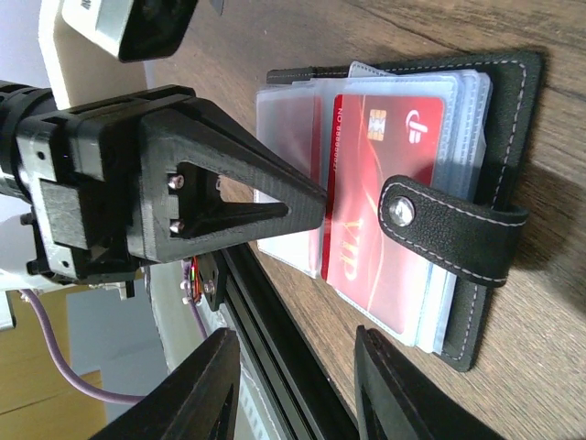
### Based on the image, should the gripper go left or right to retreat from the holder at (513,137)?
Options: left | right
left

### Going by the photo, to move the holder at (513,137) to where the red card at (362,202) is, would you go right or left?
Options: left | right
left

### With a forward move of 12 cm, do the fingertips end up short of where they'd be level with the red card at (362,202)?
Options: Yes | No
No

